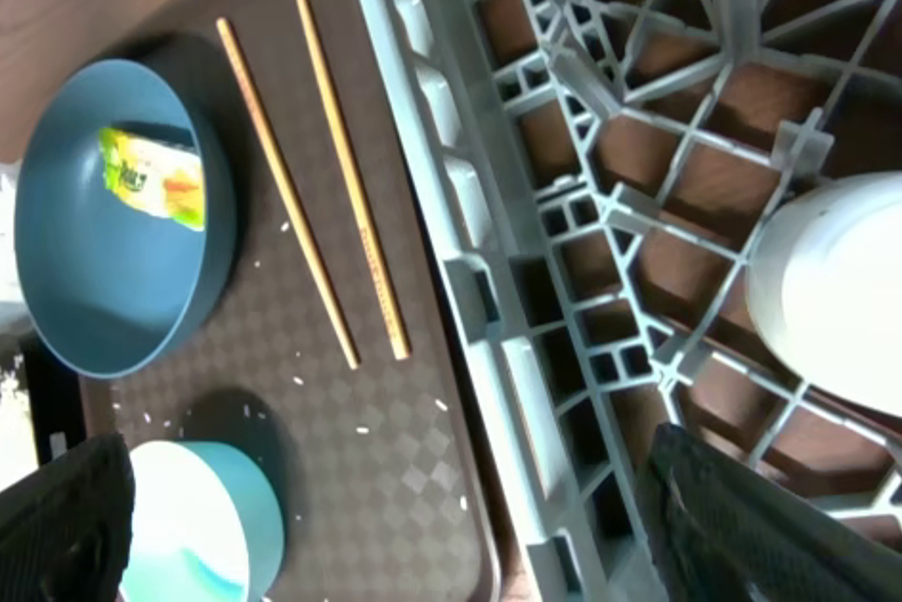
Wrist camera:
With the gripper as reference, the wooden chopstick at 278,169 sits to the left.
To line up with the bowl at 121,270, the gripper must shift left.
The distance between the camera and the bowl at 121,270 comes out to 0.45 meters.
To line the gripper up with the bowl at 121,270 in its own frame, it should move 0.19 meters left and 0.13 meters down.
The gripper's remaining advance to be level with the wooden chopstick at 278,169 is 0.29 meters.
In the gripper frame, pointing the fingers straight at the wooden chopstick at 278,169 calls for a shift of 0.06 meters left and 0.04 meters down.
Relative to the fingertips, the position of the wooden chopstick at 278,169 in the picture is higher.
